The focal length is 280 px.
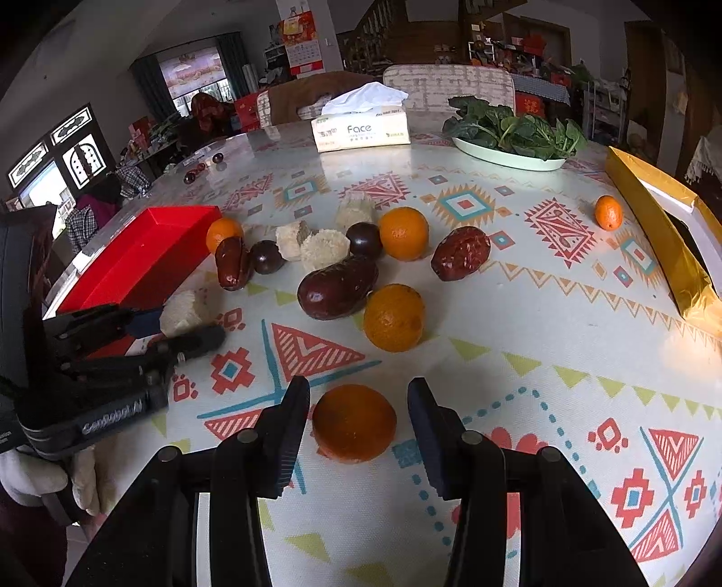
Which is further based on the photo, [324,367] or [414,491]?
[324,367]

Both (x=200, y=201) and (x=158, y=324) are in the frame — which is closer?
(x=158, y=324)

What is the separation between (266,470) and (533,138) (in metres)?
0.36

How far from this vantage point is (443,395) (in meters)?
0.12

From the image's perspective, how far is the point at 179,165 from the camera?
69.9cm

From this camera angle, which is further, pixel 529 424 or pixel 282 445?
pixel 529 424

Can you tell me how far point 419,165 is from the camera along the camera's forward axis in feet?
0.95

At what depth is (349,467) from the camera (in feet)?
0.36

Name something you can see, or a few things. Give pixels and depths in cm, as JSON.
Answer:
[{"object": "tabletop", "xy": [542, 325], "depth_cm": 13.5}, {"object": "orange", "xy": [354, 422], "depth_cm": 10.0}]

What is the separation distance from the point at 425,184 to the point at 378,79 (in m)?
0.73

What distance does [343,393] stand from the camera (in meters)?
0.11

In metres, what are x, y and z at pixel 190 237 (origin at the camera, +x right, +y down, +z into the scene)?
(-0.156, -0.070, 0.220)

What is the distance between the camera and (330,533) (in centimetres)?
9.2

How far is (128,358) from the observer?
10.2 cm

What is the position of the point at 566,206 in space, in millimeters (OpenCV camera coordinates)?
(210, -106, 203)

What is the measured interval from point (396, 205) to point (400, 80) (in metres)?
0.73

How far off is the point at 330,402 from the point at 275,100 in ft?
3.58

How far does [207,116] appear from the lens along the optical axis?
2.42 meters
